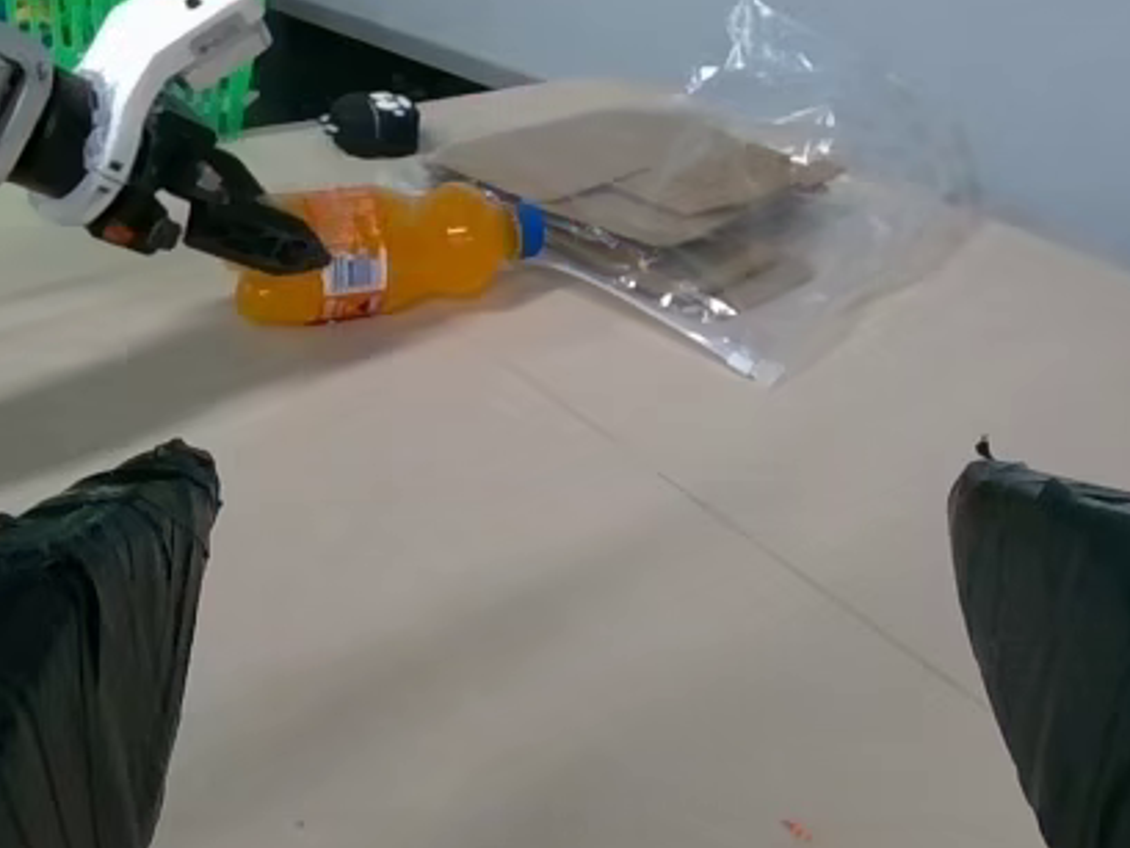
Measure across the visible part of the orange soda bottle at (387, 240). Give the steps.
Real size ≈ 5.6 cm
Endpoints: (383, 188), (394, 309)
Size in pixels = √((394 − 383)² + (309 − 188)²) = 121 px
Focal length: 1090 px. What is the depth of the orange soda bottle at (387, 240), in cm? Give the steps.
Distance = focal length × real size ÷ size in pixels = 1090 × 5.6 ÷ 121 = 50.4 cm
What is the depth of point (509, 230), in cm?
51.9
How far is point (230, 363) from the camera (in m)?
0.470
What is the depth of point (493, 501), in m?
0.397
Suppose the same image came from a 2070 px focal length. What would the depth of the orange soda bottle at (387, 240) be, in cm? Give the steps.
Distance = focal length × real size ÷ size in pixels = 2070 × 5.6 ÷ 121 = 95.8 cm
